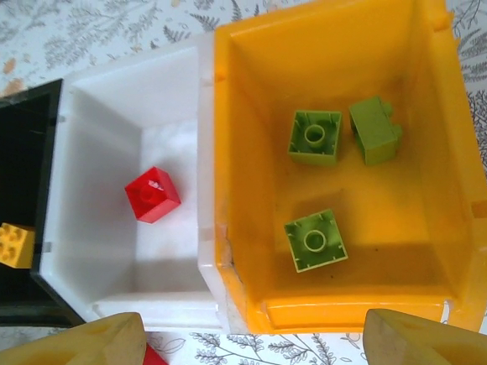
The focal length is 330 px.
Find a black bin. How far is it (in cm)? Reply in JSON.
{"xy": [13, 151], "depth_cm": 30.4}
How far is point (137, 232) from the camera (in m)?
0.277
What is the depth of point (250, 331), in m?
0.194
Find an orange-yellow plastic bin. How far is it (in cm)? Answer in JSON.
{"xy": [449, 168], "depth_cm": 14.6}
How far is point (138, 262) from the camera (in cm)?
27.0
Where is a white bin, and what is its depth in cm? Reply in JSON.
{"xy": [105, 92], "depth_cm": 23.6}
